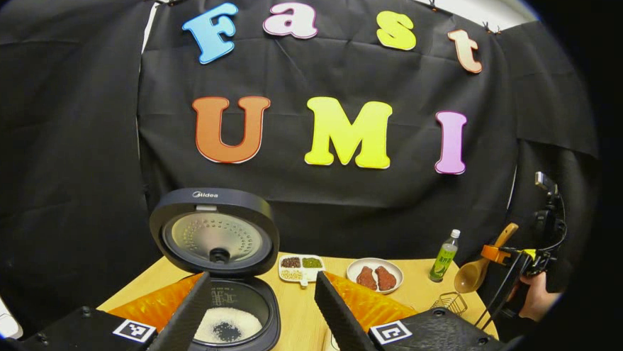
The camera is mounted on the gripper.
Prompt: Kindly provide the distance between the point at (188, 103) and the point at (368, 165). (in centimeters)
Response: I'd say 77.5cm.

Prompt: Estimate depth: the point at (281, 62). (in centimeters)
Response: The point at (281, 62) sits about 77.9cm away.

Prompt: What's the depth to the point at (368, 165) (centimeters)?
Response: Close to 85.5cm.

Prompt: What is the Euclidean distance between the point at (281, 62) and the point at (154, 160) (centimeters)?
Response: It comes to 70.6cm.

Prompt: Tell me which of the point at (329, 315) and the point at (203, 235) is more distant from the lens.
Response: I think the point at (203, 235).

Prompt: Pick the farther one: the point at (223, 208) or the point at (154, 160).
Response: The point at (154, 160) sits farther back.

